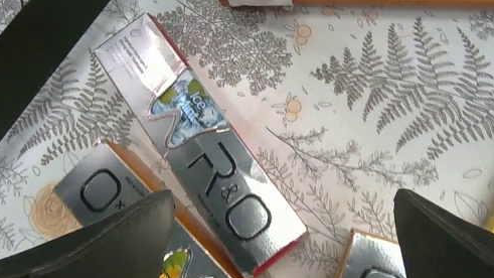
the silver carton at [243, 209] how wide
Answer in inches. It's about 1.7in across.
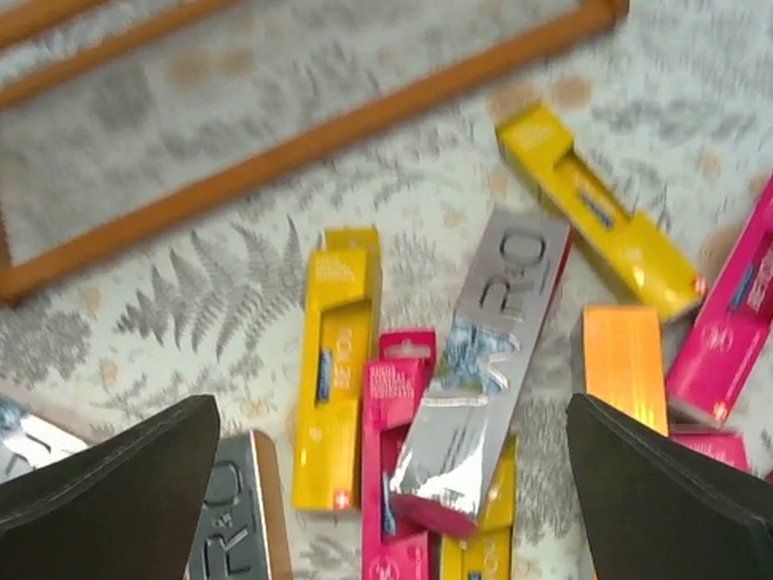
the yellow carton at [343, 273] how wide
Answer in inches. It's about 1.4in across.
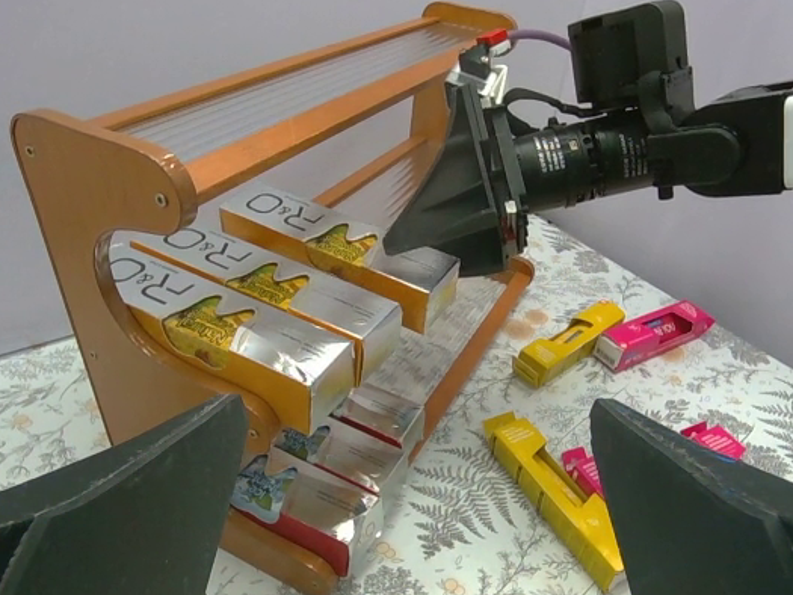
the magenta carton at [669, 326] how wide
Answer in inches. It's about 1.9in across.
